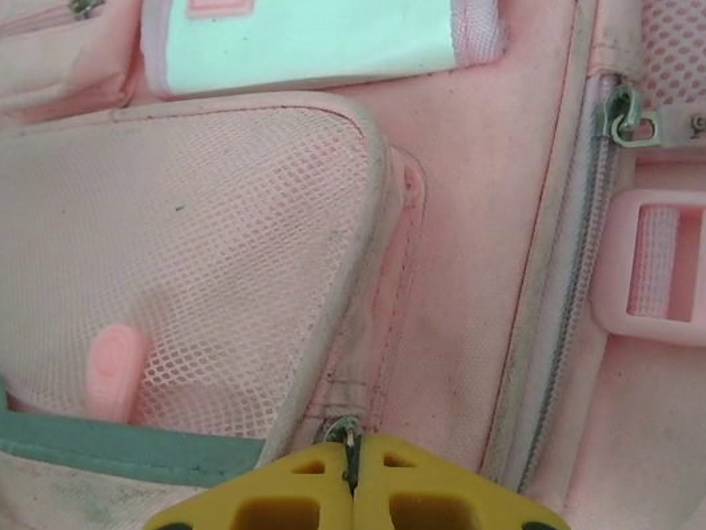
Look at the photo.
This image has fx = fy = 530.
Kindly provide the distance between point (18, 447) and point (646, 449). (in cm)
14.1 cm
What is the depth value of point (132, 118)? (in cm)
15.4 cm
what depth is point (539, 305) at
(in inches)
4.3 in
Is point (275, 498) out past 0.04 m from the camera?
Yes
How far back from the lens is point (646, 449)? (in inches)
4.4 in
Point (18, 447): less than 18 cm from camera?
Yes
